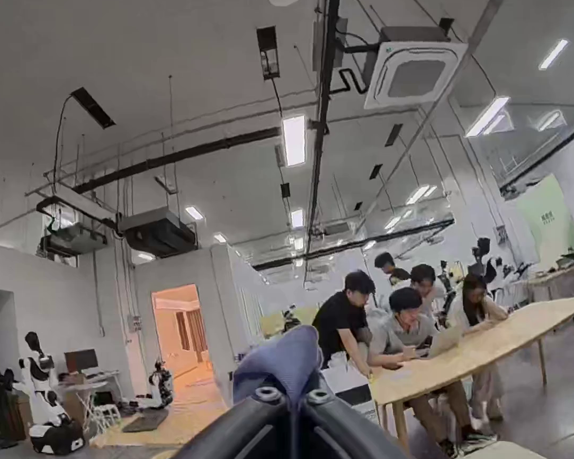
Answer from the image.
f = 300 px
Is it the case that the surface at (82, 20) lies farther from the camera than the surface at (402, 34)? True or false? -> True.
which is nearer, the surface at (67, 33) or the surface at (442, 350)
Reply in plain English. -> Looks like the surface at (442, 350).
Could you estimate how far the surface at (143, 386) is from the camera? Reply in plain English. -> 532 centimeters from the camera.
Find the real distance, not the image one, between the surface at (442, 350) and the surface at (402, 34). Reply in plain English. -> It's about 283 centimeters.
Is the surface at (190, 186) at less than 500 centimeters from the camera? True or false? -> False.
